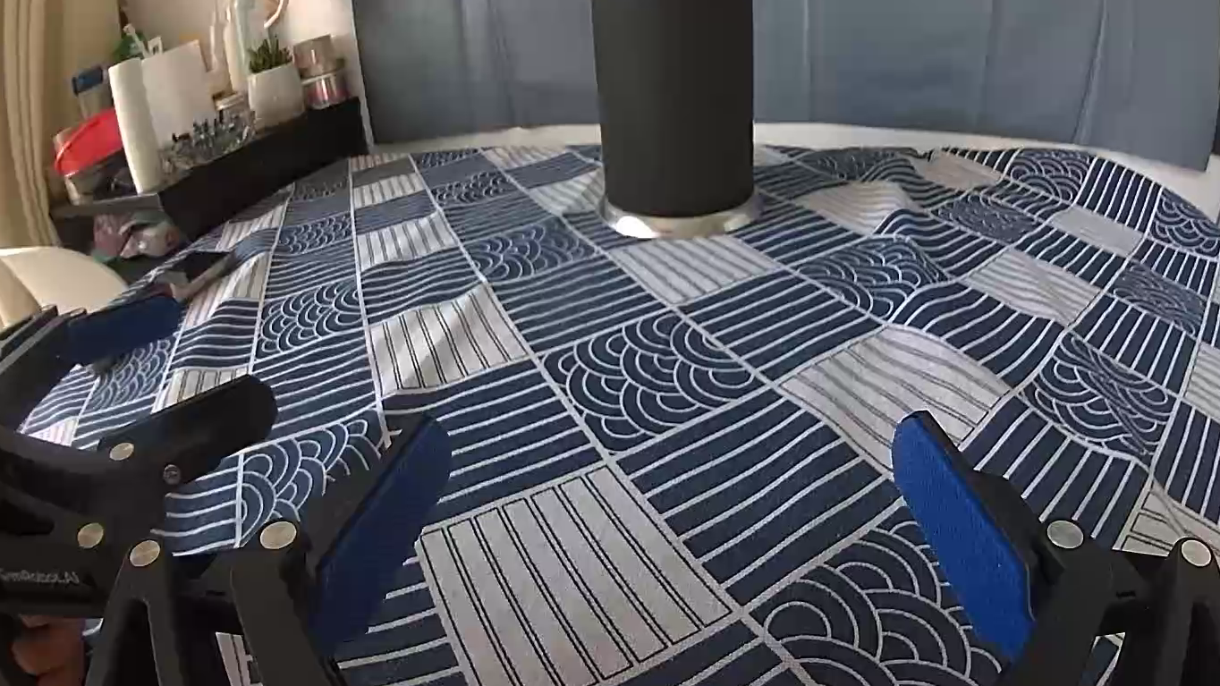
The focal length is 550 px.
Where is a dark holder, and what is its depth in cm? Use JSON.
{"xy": [673, 42], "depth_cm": 30.5}
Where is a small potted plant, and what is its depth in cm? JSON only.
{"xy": [275, 90], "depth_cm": 54.9}
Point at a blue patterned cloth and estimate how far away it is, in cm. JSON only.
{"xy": [673, 583], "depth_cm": 14.1}
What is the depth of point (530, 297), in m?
0.291
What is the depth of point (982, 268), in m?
0.296
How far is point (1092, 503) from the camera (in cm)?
13.9
